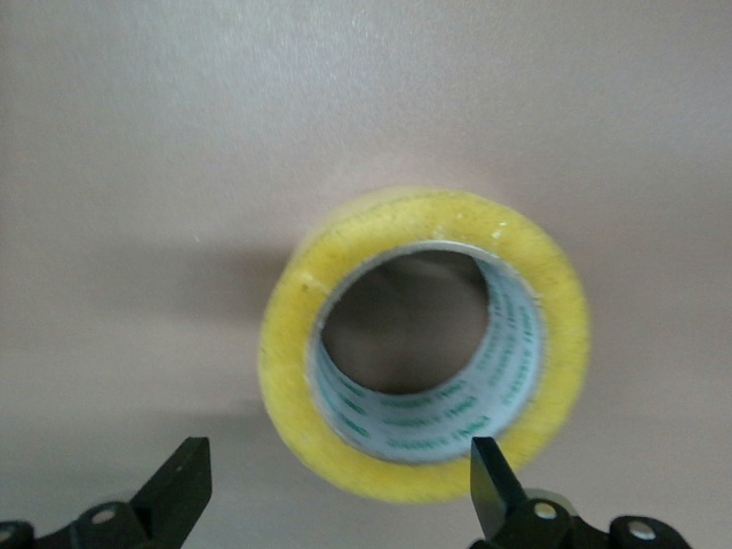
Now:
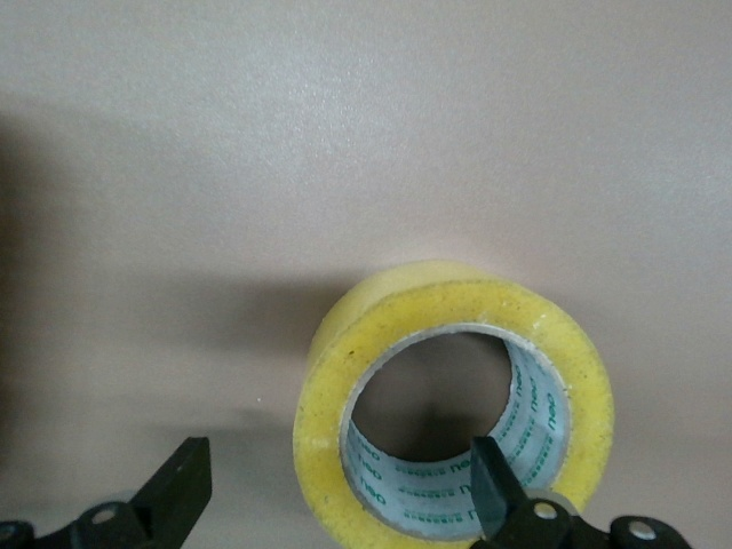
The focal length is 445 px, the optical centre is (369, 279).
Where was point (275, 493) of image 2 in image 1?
[216, 344]
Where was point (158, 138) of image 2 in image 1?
out of view
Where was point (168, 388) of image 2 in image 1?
[94, 222]
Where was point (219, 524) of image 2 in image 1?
[157, 377]
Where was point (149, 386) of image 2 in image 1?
[71, 218]
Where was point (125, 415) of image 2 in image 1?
[46, 252]
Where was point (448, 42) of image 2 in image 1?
out of view
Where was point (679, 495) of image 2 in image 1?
[645, 357]
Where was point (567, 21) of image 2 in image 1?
out of view
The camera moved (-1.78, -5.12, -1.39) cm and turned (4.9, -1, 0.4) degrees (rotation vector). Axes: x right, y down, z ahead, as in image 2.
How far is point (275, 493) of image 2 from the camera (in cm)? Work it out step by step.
Match in image 1: (216, 344)
Lens distortion: small
Without the rotation = (216, 344) rotated by (-4.9, 1, -0.4) degrees = (223, 384)
Shift in y = 384 − 493 = -109 px
Pixels from centre = 384 − 279 = 105 px
Depth = (focal length × move down − pixels from centre × move ahead) / shift = (445 × (-5.12) − 105 × (-1.39)) / (-109) = (-2278.4 − (-145.95)) / (-109) = -2132.45 / (-109) = 19.6 cm
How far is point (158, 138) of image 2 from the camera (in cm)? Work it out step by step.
Match in image 1: out of view, so can't triangulate
Depth ≈ 16.6 cm
